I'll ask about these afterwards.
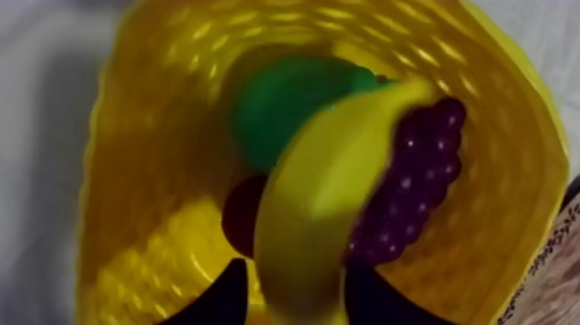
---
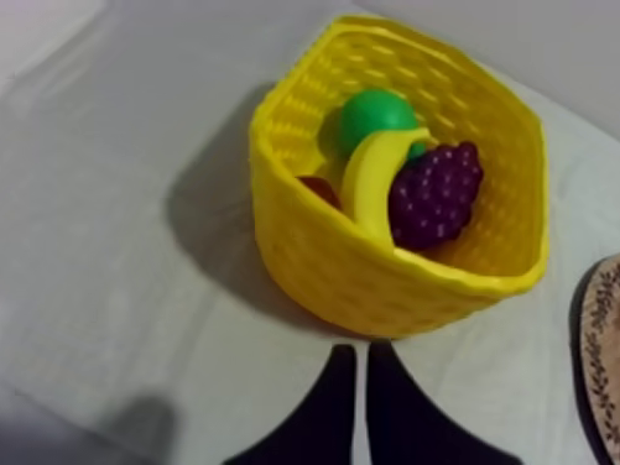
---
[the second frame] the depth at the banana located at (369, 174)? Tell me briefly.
32.8cm, roughly.

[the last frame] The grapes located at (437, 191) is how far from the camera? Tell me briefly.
Estimated at 34.0cm.

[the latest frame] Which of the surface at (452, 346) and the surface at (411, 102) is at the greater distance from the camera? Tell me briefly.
The surface at (411, 102) is farther.

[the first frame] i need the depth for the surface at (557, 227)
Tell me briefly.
Maybe 22.6cm.

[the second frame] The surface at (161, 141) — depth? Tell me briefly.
It's 37.4cm away.

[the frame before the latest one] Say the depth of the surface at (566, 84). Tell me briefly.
Depth: 20.2cm.

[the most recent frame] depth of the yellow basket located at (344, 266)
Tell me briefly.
23.4cm or so.

